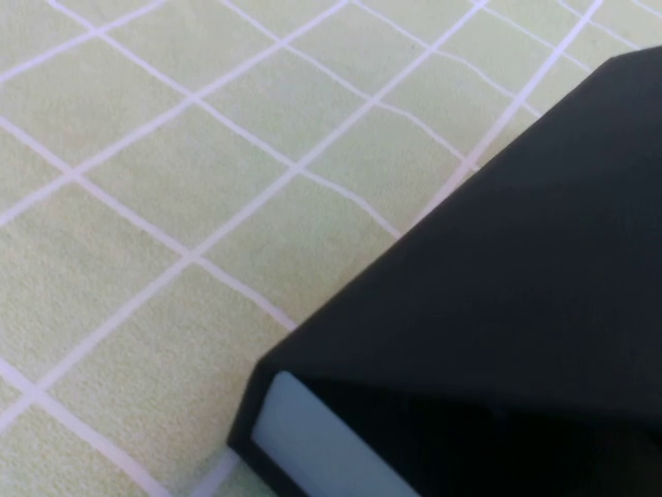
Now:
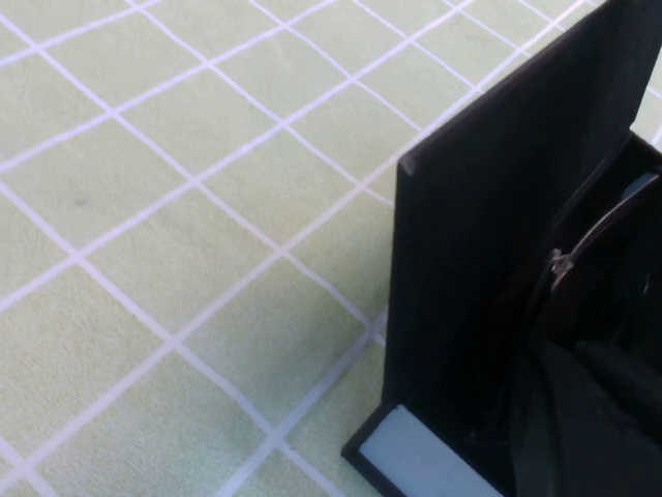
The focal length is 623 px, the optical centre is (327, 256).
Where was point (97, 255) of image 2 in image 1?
out of view
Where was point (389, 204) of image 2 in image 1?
[333, 187]
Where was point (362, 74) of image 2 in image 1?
[293, 37]
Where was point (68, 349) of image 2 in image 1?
out of view
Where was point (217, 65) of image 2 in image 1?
[109, 33]
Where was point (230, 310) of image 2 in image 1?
[118, 340]
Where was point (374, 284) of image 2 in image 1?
[318, 289]
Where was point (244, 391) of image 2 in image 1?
[136, 454]
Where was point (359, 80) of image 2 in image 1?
[290, 44]
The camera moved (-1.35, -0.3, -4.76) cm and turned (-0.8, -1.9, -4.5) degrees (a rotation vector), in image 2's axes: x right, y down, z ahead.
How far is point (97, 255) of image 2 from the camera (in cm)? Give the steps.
Match in image 1: out of view, so can't triangulate
Estimated depth ≈ 18.8 cm
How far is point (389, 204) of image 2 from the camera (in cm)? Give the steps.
Match in image 1: (333, 187)
Lens distortion: small
Without the rotation = (333, 187) rotated by (0.8, 1.9, 4.5) degrees = (359, 180)
Parallax in x = 359 - 389 = -30 px
Pixels from centre = 359 - 327 = 32 px
Depth = (focal length × move right - pixels from centre × move ahead) / parallax = (623 × (-1.35) - 32 × (-4.76)) / (-30) = (-841.05 - (-152.32)) / (-30) = -688.73 / (-30) = 23.0 cm
